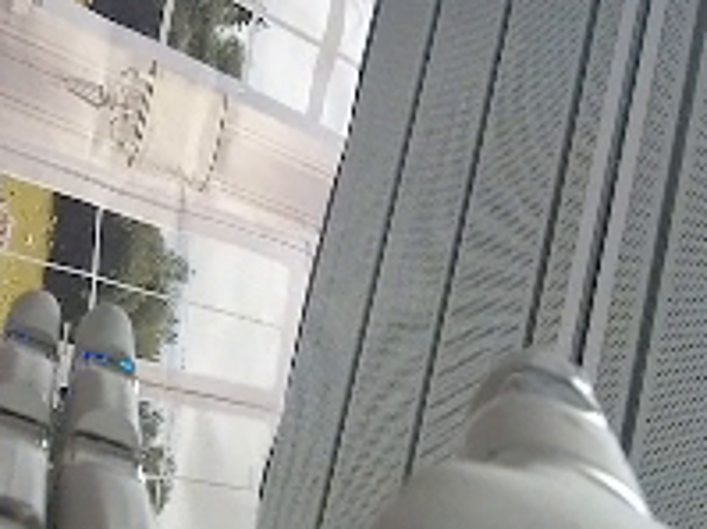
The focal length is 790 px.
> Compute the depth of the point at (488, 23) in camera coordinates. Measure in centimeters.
188.9
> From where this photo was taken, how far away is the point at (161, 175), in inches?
35.6
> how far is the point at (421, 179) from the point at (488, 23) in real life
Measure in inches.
13.2
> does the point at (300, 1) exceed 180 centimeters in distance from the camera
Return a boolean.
false
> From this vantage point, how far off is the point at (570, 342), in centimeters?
154.3
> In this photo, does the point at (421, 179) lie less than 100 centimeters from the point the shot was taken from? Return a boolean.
false
